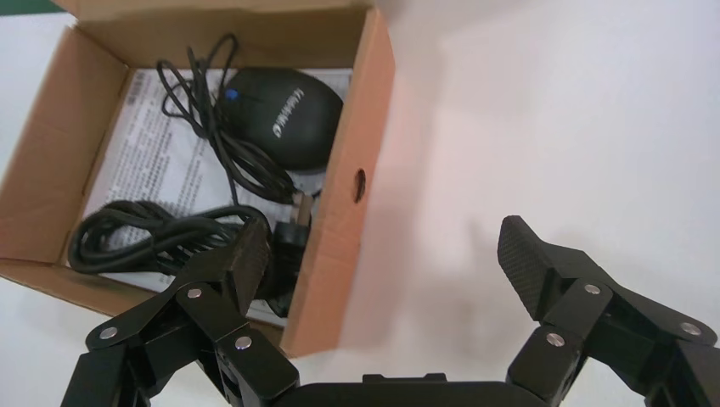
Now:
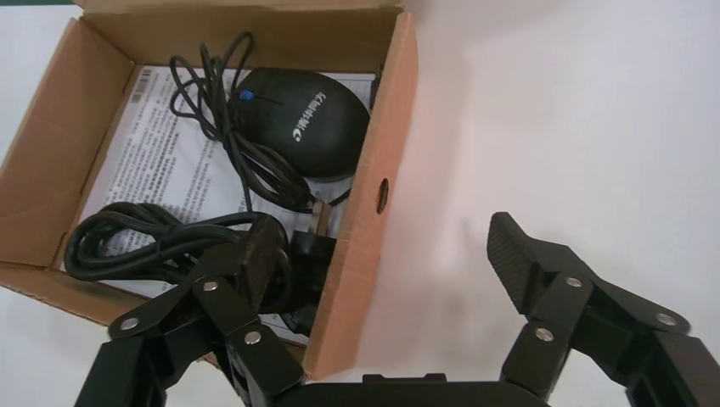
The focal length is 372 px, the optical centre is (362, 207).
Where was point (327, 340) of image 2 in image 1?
[303, 320]
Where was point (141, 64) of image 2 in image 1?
[134, 68]
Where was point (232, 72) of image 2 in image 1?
[219, 72]
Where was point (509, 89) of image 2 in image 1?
[481, 79]
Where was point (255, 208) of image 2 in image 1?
[243, 201]
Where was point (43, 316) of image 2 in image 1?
[53, 310]
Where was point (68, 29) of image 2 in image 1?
[63, 36]
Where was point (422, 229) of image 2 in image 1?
[400, 216]
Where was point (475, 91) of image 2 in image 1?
[449, 82]
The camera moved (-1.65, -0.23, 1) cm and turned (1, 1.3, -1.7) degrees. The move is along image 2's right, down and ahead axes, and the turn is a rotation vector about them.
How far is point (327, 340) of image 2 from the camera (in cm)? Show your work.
In image 1: (303, 320)
Lens distortion: small
Corrected for the turn = (303, 320) rotated by (-1, -1.3, 1.7) degrees = (291, 326)
Parallax in x = 291 − 327 = -36 px
Pixels from centre = 291 − 362 = -71 px
Depth = (focal length × move right − pixels from centre × move ahead) / parallax = (372 × (-1.65) − (-71) × 1) / (-36) = (-613.8 − (-71)) / (-36) = -542.8 / (-36) = 15.1 cm
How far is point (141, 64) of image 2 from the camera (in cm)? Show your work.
In image 1: (134, 68)
Lens distortion: small
Corrected for the turn = (134, 68) rotated by (-1, -1.3, 1.7) degrees = (128, 67)
Parallax in x = 128 − 141 = -13 px
Pixels from centre = 128 − 362 = -234 px
Depth = (focal length × move right − pixels from centre × move ahead) / parallax = (372 × (-1.65) − (-234) × 1) / (-13) = (-613.8 − (-234)) / (-13) = -379.8 / (-13) = 29.2 cm
